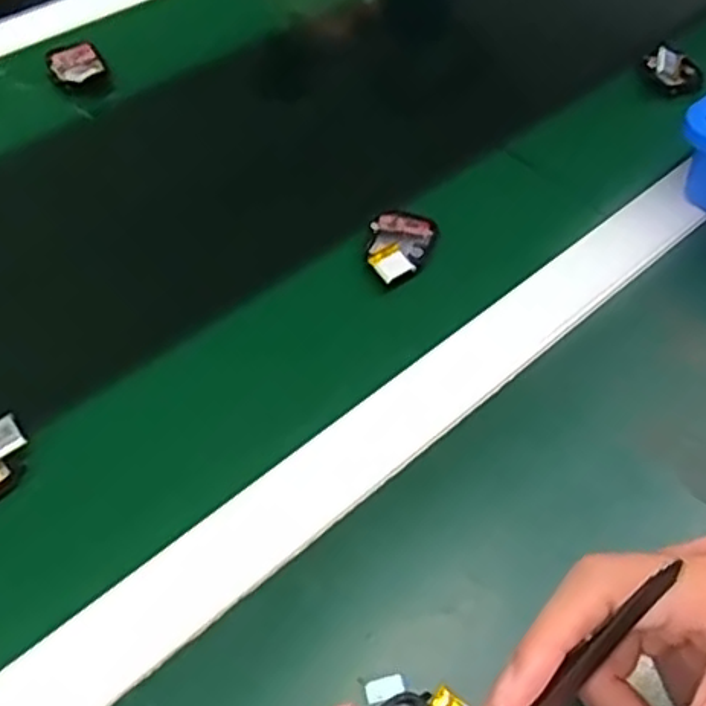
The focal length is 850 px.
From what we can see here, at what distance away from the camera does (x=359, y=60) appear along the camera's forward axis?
1.44m

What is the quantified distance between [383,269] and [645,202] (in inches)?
7.29

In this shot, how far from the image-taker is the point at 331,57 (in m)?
1.41

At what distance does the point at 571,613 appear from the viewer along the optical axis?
253mm

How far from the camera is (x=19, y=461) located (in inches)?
16.54

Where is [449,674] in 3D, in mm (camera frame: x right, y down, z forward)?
(41, 135, 363)

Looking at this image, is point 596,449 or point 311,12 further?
point 311,12

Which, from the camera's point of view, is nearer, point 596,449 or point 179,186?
point 596,449

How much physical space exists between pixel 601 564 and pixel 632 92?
18.13 inches

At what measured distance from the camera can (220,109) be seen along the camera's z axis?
1390mm

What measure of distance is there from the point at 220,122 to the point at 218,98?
0.133 feet

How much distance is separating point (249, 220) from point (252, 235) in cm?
2.7

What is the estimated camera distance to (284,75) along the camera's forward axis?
1395 millimetres

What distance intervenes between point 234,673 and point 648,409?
23.5cm

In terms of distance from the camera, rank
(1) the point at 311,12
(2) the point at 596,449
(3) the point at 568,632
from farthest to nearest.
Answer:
(1) the point at 311,12 → (2) the point at 596,449 → (3) the point at 568,632

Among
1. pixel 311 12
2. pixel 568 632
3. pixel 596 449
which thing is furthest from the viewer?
pixel 311 12

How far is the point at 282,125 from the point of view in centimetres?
144.4

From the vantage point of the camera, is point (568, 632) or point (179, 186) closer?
point (568, 632)

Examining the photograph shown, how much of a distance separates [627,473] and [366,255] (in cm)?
19.3

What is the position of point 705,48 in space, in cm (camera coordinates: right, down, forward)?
(42.7, -37.0, 98.2)

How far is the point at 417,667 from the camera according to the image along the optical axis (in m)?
0.36

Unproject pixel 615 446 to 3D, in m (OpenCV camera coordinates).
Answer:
(0.130, 0.046, 0.414)

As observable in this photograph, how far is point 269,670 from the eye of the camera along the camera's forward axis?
1.194ft
